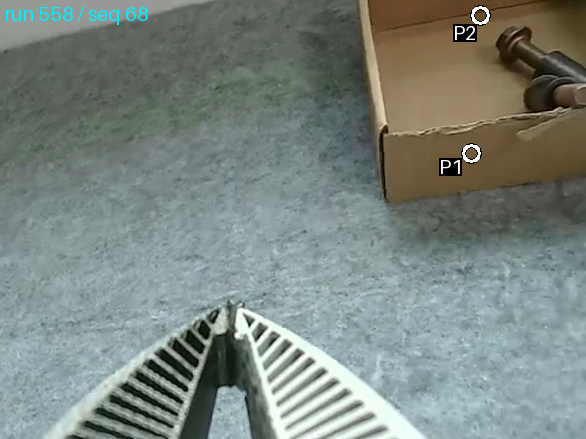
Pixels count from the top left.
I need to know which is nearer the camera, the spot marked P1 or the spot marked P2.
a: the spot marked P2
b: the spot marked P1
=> b: the spot marked P1
